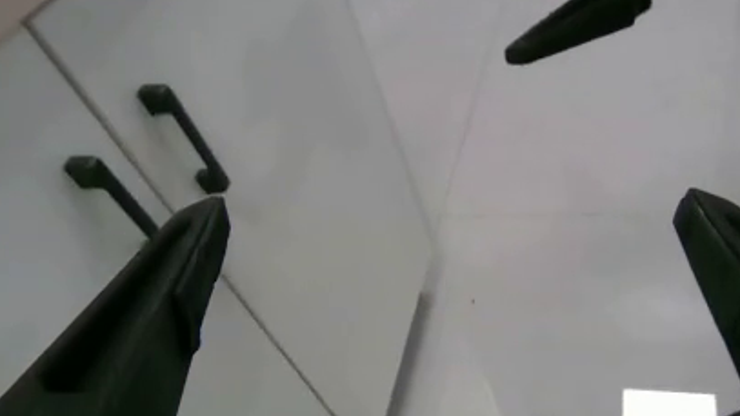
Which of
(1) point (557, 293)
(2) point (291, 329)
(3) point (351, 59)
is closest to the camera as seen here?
(2) point (291, 329)

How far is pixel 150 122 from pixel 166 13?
0.310ft

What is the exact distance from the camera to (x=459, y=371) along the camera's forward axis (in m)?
0.969

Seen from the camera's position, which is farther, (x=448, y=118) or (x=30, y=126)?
(x=448, y=118)

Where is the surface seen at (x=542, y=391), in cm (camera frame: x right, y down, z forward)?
(26.7, 28.6, 89.5)

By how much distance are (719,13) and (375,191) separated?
1.173 meters

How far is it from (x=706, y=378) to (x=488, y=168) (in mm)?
621

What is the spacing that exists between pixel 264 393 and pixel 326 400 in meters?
0.123

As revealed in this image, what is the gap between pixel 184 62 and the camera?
0.519 meters

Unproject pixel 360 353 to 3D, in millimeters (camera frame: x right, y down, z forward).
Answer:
(-12, 188, 762)

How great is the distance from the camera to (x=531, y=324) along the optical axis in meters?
0.985

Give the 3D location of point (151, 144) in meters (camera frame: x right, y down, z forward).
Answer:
(-0.168, -0.048, 0.480)

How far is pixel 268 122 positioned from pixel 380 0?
1.506m

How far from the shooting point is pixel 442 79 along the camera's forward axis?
1594 mm

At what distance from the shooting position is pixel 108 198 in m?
0.438

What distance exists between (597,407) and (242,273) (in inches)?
23.10

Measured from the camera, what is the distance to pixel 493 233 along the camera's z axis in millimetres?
1155

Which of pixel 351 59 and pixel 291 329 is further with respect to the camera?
pixel 351 59

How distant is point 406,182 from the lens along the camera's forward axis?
92.3 cm

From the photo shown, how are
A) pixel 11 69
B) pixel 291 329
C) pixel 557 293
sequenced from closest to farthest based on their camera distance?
pixel 11 69
pixel 291 329
pixel 557 293

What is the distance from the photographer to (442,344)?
101.6 centimetres

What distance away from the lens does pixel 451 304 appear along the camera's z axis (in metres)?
1.070

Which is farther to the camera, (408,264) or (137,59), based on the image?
(408,264)
